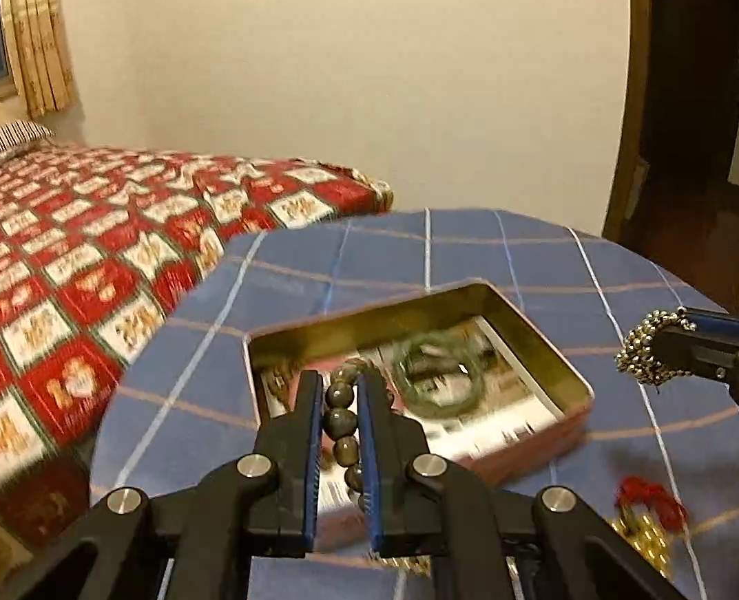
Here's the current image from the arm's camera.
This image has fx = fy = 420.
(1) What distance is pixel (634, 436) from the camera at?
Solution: 25.9 centimeters.
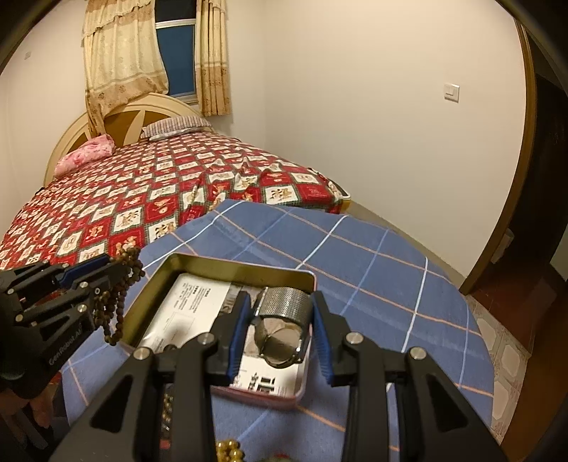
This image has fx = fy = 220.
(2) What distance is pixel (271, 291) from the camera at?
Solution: 10.6 centimeters.
